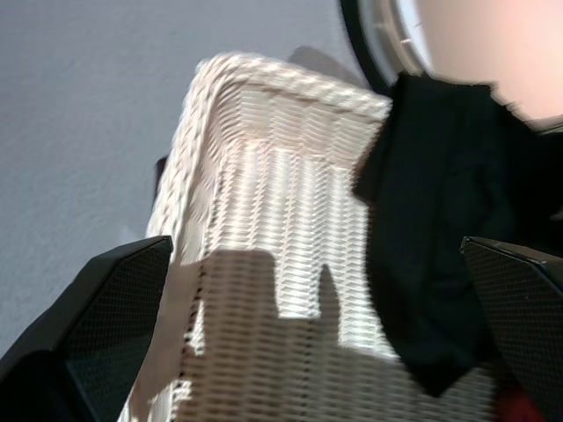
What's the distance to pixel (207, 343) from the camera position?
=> Approximately 215 mm.
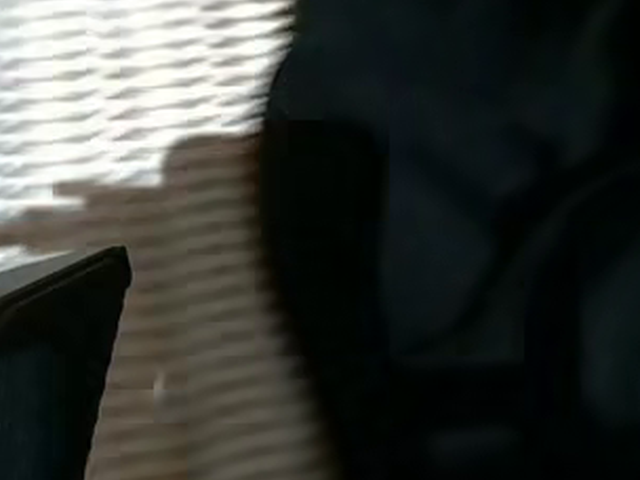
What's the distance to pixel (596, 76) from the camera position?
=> Approximately 180 mm.
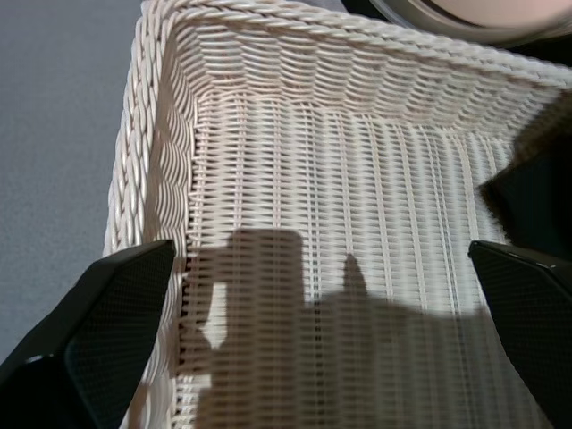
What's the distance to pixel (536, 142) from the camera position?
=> Approximately 256 mm.
